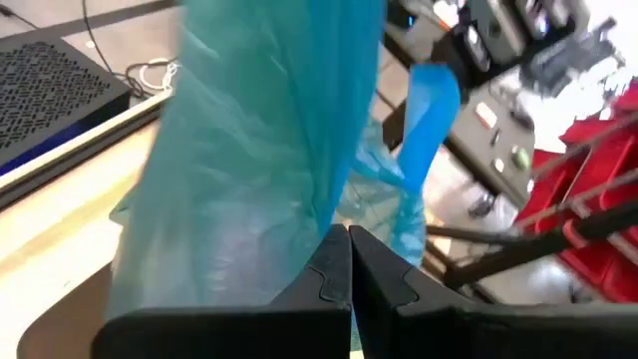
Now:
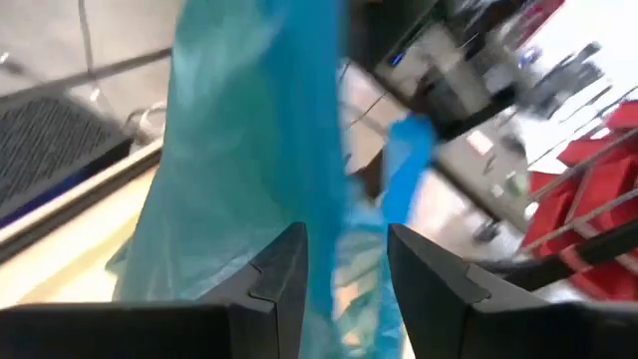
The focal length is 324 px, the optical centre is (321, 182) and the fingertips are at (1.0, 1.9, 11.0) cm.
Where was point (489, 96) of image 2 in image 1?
[528, 44]
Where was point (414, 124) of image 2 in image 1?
[437, 69]
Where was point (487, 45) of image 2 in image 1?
out of view
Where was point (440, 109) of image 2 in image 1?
[463, 61]
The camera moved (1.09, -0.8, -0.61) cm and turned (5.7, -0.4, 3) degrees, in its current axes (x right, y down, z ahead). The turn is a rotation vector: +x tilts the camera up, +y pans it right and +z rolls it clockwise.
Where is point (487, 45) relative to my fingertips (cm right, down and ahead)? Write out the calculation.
In image 1: out of view, so can't triangulate
Estimated depth: about 14.9 cm
Right of the camera: about 7.8 cm
Down from the camera: about -6.4 cm
From the fingertips = (right, down, depth) - fingertips = (7.8, -6.4, 14.9) - (1.0, 1.9, 11.0) = (6.8, -8.3, 3.9) cm
Between the fingers? no
